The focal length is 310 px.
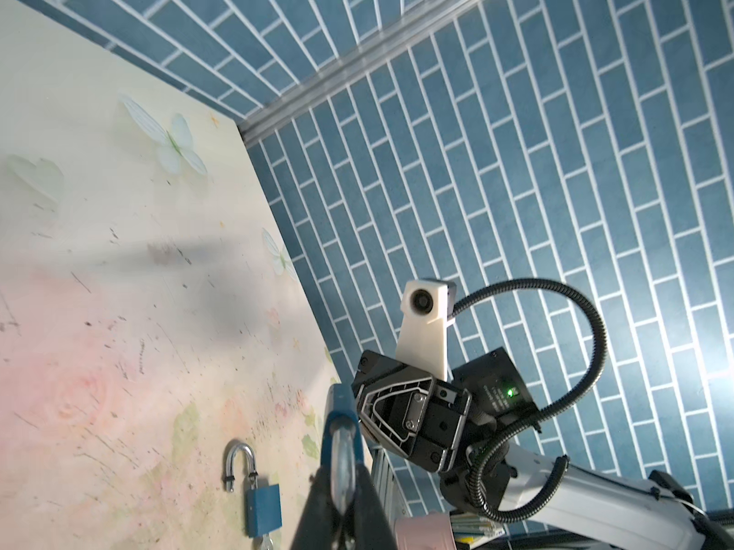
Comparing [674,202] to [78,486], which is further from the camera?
[674,202]

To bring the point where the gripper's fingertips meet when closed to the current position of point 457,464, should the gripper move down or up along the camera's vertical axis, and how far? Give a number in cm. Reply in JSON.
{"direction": "down", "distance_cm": 8.0}

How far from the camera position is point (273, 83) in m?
0.551

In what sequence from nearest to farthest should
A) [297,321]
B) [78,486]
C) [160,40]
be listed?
[78,486], [160,40], [297,321]

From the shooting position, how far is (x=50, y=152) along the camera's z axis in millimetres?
232

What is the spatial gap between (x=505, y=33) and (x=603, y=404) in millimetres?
657

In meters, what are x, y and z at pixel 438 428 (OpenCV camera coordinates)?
(0.053, 0.110, 0.232)

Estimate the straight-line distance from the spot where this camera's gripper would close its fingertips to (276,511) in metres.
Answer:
0.293

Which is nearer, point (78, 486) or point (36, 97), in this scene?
point (78, 486)

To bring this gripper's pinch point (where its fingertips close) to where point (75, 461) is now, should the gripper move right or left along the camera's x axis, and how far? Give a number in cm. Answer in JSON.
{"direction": "left", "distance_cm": 17.7}

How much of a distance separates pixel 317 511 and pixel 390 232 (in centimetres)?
59.0

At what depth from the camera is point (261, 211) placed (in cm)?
54.8

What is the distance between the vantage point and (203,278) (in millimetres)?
346

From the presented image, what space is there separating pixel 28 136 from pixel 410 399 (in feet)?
1.132

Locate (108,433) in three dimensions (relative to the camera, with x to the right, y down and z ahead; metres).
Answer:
(-0.184, 0.105, 0.196)

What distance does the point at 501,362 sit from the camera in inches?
11.62

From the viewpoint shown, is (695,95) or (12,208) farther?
(695,95)

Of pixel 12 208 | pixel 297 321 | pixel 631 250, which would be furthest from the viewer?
pixel 631 250

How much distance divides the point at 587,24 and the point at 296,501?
2.574ft

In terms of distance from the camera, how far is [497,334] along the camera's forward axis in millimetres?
641

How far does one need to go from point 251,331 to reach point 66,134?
255 mm

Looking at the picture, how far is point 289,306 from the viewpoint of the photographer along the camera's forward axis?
1.721ft

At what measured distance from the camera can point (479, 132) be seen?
1.949ft

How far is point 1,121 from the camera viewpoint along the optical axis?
20.8 cm

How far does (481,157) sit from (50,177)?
23.54 inches

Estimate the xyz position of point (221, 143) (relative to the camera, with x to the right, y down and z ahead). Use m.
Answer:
(-0.239, -0.197, 0.497)

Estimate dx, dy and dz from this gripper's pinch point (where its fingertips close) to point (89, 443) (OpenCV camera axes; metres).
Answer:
(-0.177, 0.047, 0.094)
